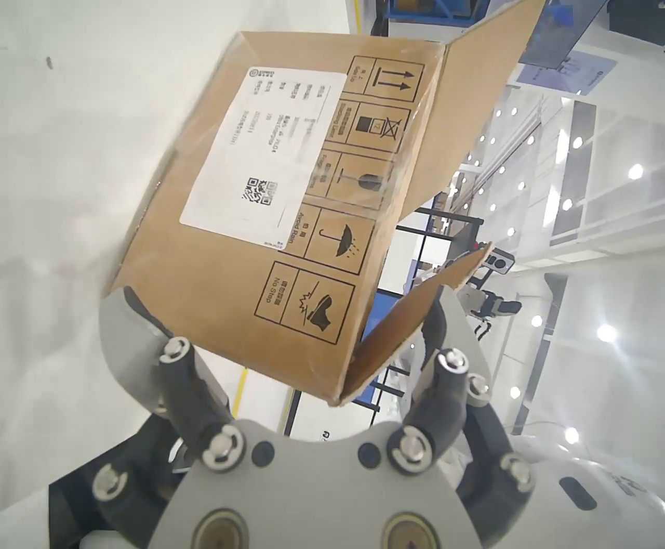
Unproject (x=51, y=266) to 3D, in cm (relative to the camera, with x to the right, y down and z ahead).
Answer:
(-13.8, -0.6, 11.9)

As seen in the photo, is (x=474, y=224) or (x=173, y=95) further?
(x=474, y=224)

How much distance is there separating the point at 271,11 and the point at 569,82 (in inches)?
163.88

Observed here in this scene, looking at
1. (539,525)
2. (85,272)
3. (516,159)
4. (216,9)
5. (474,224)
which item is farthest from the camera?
(516,159)

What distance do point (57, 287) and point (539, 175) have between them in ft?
21.596

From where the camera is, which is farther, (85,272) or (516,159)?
(516,159)

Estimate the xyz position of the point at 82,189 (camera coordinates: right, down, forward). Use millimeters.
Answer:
(-125, -47, 124)

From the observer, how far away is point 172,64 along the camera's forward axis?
0.485ft

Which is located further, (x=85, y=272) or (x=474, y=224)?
(x=474, y=224)

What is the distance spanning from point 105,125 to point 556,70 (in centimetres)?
414.1

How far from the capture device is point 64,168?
0.372 feet

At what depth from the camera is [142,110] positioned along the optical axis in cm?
14.1

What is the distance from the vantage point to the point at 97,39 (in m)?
0.107

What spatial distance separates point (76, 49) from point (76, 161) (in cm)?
5.2

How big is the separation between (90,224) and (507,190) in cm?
699.3

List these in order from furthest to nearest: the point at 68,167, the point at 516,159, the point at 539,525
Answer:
the point at 516,159
the point at 539,525
the point at 68,167

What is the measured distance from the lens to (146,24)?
12.5 centimetres

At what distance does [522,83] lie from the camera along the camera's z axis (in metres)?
2.692

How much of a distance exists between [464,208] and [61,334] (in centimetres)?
747.2

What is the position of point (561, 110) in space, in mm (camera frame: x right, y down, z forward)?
(4335, -2991, 3983)

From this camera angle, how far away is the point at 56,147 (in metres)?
0.108

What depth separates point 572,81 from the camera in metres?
2.435

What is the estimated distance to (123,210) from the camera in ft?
0.488
